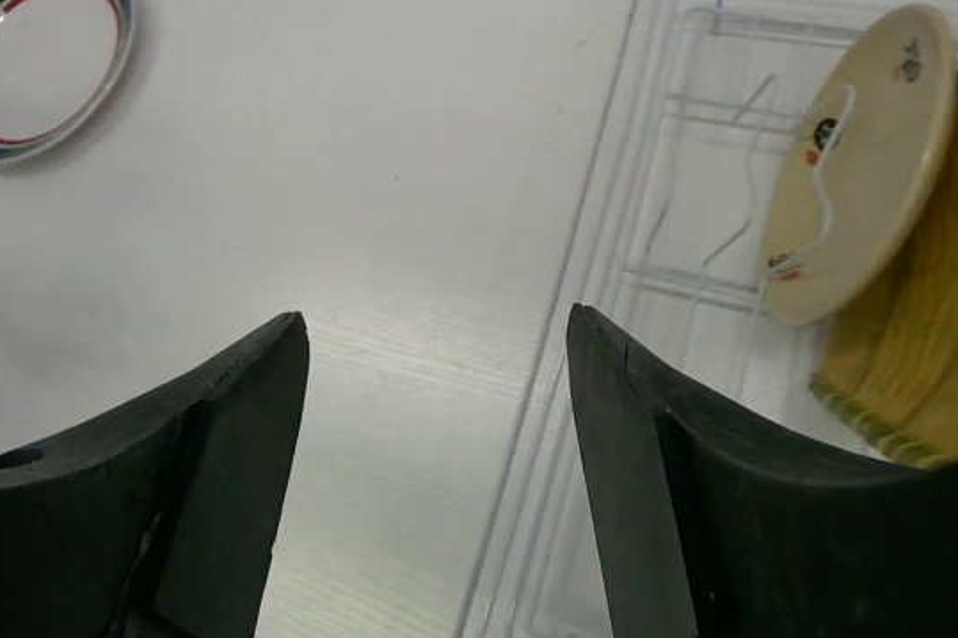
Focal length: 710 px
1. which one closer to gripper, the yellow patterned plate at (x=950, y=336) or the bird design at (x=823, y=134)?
The yellow patterned plate
